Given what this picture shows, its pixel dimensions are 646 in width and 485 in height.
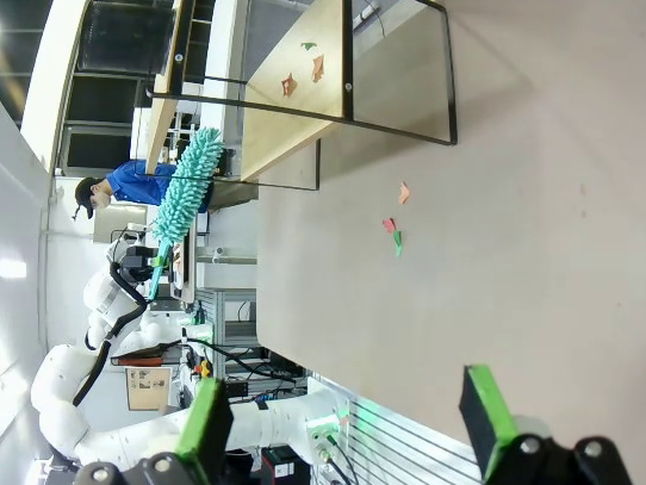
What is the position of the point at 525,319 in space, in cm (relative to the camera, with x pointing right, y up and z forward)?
(20.6, -7.7, 39.8)

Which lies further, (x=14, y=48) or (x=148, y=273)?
(x=14, y=48)

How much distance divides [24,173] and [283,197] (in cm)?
427.3

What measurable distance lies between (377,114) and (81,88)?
5.368 m

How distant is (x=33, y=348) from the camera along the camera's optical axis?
417.2cm

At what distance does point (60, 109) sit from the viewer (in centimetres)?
432.0

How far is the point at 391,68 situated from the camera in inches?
25.09

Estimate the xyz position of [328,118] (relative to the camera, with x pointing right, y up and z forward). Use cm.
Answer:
(0.6, 13.0, 43.8)

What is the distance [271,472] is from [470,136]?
2.162 metres

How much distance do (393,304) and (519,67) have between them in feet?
1.202

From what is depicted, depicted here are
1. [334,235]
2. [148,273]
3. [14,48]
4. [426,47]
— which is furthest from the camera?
[14,48]

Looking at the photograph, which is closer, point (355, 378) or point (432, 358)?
point (432, 358)

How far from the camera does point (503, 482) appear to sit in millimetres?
87

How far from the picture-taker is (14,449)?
3114mm

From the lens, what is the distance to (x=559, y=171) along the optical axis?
14.40 inches

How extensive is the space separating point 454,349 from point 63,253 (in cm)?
553.0

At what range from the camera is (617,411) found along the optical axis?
28.6 cm

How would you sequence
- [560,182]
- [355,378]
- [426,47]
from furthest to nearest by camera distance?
[355,378] > [426,47] > [560,182]

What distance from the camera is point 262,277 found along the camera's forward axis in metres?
1.177

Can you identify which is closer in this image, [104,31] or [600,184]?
[600,184]

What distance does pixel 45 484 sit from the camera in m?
3.587

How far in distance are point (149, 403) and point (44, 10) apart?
4619mm

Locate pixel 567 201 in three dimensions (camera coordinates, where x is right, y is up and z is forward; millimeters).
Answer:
(230, 40, 357)
